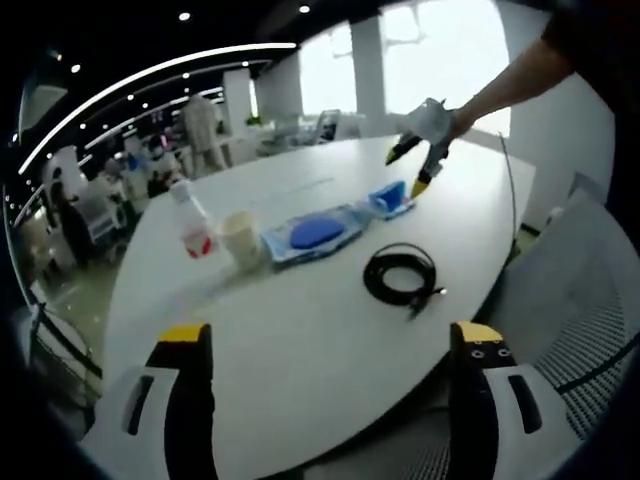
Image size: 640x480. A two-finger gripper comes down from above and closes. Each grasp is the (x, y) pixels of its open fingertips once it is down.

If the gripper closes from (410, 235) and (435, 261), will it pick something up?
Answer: No

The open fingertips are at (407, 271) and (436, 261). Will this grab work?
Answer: Yes

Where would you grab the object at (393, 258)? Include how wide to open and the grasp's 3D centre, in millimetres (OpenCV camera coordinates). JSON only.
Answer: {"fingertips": [[408, 271], [436, 262]], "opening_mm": 57, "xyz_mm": [151, 47, 314]}

